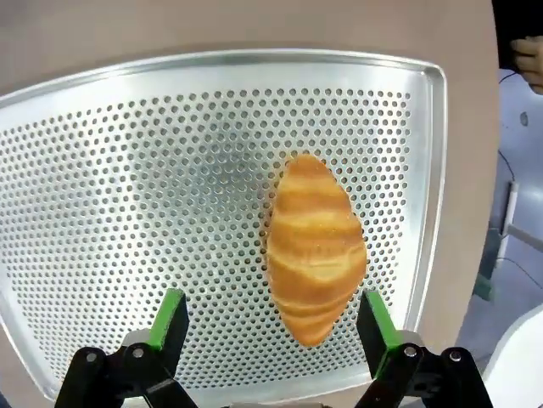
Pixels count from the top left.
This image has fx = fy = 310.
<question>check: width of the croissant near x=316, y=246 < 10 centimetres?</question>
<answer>yes</answer>
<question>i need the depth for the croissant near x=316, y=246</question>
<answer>about 17.7 centimetres</answer>
